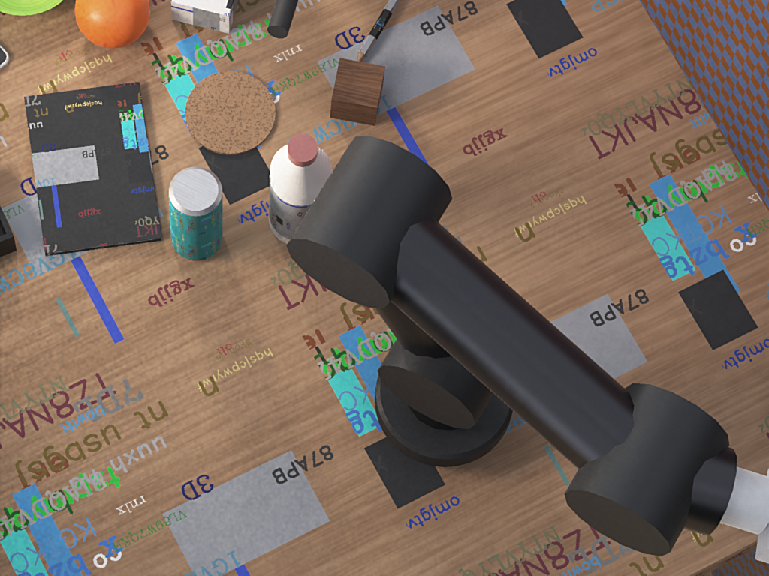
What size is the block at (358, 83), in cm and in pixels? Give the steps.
Actual span ≈ 6.3 cm
Opposite edges: (351, 121), (362, 62)
Span in pixels = √((362 − 351)² + (121 − 62)²) = 60 px
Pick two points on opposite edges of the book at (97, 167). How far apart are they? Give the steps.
Actual span ≈ 12.1 cm
Opposite edges: (34, 176), (150, 160)
Span in pixels = √((150 − 34)² + (176 − 160)²) = 117 px
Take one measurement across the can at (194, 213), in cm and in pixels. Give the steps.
Actual span ≈ 5.2 cm
Opposite edges: (170, 213), (221, 213)
Span in pixels = 221 − 170 = 51 px
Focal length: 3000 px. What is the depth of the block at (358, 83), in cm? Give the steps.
Depth = focal length × actual span ÷ span in pixels = 3000 × 6.3 ÷ 60 = 315.0 cm
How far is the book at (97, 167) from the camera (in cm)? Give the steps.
Depth = focal length × actual span ÷ span in pixels = 3000 × 12.1 ÷ 117 = 310.3 cm
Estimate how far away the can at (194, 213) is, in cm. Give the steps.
Depth = focal length × actual span ÷ span in pixels = 3000 × 5.2 ÷ 51 = 305.9 cm
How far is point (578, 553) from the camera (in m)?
3.004
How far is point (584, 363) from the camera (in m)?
2.684
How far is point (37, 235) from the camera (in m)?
3.092
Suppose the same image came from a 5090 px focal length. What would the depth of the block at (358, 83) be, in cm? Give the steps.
Depth = focal length × actual span ÷ span in pixels = 5090 × 6.3 ÷ 60 = 534.5 cm
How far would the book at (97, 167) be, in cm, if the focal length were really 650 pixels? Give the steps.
Depth = focal length × actual span ÷ span in pixels = 650 × 12.1 ÷ 117 = 67.2 cm
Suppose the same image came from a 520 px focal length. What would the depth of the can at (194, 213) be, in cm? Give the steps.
Depth = focal length × actual span ÷ span in pixels = 520 × 5.2 ÷ 51 = 53.0 cm
